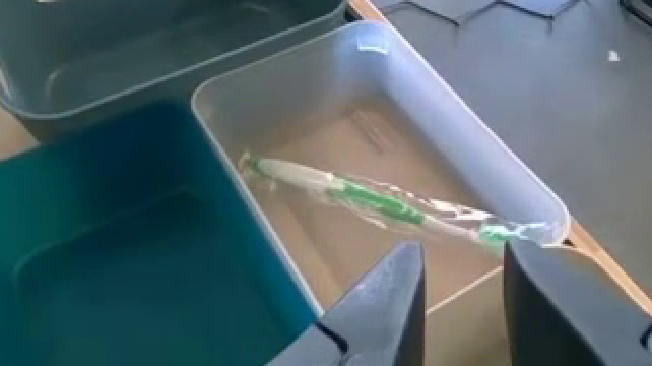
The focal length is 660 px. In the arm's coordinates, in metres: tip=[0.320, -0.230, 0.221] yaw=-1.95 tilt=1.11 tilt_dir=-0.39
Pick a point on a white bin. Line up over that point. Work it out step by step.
White bin: pixel (419, 131)
Going straight down, the gripper lands: below the picture
Error right in the picture ≈ -0.002 m
Error up in the picture ≈ 0.226 m
Picture right, in the arm's axes = (cos(yaw), sin(yaw)) = (cos(-1.95), sin(-1.95)) = (-0.370, -0.929)
Picture up, in the arm's axes = (-sin(yaw), cos(yaw)) = (0.929, -0.370)
Move = error right · picture right + error up · picture up = -0.002 · (-0.370, -0.929) + 0.226 · (0.929, -0.370) = (0.211, -0.082) m
Target = tip + move = (0.320, -0.230) + (0.211, -0.082) = (0.531, -0.312) m
Distance to move = √(0.211² + (-0.082)²) = 0.226 m
Lined up before the move (within 0.02 m)? 0.226 ≥ 0.02, so no
